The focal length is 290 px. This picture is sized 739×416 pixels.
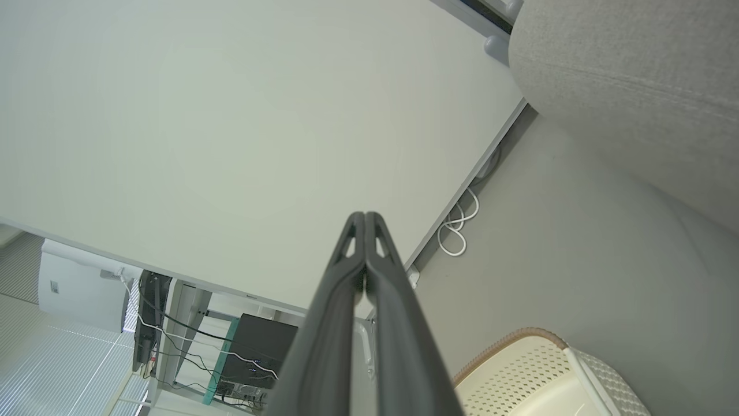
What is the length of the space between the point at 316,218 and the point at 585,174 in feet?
2.137

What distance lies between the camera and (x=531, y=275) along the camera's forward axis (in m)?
0.592

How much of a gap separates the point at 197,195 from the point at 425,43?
0.683 metres

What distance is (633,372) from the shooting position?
0.381m

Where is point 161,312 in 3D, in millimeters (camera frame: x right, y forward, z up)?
(-772, 1026, -398)

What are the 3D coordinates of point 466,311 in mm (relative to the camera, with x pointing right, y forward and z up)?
(253, 723, -273)

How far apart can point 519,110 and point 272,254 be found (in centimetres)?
80.3

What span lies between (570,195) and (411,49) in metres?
0.458

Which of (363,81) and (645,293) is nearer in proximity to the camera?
(645,293)

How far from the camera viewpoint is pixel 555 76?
279 mm

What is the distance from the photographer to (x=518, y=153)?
29.56 inches

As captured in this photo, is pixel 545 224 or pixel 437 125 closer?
pixel 545 224

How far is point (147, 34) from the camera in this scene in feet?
1.818

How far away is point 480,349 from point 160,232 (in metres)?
0.904

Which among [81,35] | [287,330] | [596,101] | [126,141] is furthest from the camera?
[287,330]

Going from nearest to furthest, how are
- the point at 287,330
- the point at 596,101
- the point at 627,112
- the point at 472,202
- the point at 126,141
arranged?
the point at 627,112, the point at 596,101, the point at 126,141, the point at 472,202, the point at 287,330

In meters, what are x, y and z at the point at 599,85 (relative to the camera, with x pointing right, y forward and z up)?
(0.190, 0.224, 0.099)

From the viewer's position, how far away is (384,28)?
592mm

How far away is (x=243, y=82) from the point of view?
2.036ft

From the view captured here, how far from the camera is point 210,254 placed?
2.786ft

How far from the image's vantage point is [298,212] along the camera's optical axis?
0.802 m

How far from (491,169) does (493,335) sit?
0.457 m
